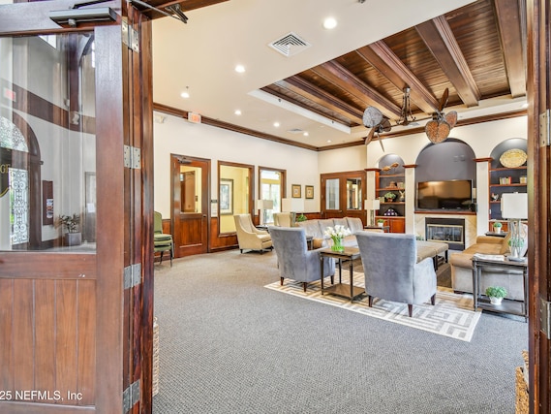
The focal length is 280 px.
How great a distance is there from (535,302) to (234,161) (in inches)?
278

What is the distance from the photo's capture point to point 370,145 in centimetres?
831

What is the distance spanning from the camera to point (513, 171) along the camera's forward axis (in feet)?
20.6

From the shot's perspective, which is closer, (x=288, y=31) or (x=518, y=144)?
(x=288, y=31)

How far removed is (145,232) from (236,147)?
6321 mm

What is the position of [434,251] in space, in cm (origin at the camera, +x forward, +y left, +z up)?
(439, -251, -70)

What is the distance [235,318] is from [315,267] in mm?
1332

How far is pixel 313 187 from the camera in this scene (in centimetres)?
990

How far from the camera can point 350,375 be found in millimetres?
2015

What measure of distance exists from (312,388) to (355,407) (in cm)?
31

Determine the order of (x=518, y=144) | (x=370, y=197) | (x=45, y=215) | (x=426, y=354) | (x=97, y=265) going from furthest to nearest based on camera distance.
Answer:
(x=370, y=197) > (x=518, y=144) > (x=426, y=354) > (x=45, y=215) > (x=97, y=265)

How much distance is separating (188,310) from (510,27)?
5089mm

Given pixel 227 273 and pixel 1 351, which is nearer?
pixel 1 351

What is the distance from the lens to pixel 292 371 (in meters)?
2.08

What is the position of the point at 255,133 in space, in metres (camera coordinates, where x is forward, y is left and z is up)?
(7.92, 0.55, 2.05)

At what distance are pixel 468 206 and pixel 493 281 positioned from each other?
418 cm

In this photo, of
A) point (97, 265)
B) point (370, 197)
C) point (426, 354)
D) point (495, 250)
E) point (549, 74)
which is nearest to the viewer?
point (549, 74)

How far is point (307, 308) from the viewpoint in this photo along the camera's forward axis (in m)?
3.31

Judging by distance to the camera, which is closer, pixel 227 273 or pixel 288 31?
pixel 288 31

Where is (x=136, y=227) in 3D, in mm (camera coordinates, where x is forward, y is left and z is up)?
(1433, 687, -100)

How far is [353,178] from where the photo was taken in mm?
9153

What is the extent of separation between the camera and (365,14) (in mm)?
2938

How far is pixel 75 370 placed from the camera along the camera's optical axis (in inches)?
56.4
